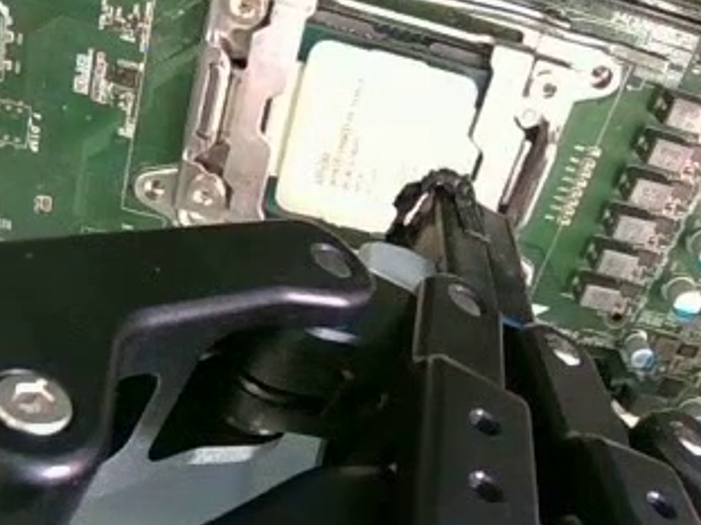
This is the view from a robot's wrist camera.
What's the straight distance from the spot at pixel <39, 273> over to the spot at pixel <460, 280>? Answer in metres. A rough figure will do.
0.06 meters

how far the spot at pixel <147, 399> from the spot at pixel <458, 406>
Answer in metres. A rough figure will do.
0.03 meters

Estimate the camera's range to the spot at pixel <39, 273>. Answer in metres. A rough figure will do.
0.09 meters

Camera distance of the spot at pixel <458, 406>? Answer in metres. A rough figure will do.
0.09 meters

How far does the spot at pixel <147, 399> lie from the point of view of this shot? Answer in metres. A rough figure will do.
0.10 meters

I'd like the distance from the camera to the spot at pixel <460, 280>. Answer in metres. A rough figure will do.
0.13 meters

